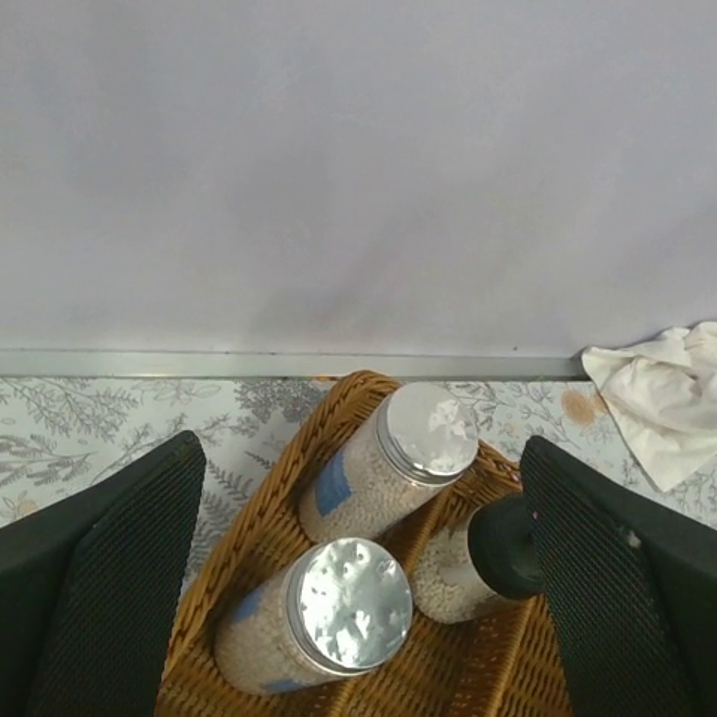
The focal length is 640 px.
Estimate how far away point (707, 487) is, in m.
0.663
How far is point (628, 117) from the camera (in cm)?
39.2
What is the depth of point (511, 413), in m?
0.605
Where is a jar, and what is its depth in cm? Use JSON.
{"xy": [315, 628], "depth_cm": 27.1}
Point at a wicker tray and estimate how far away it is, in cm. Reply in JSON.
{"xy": [474, 668], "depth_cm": 43.1}
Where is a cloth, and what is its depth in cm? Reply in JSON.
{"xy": [693, 387], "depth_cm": 66.5}
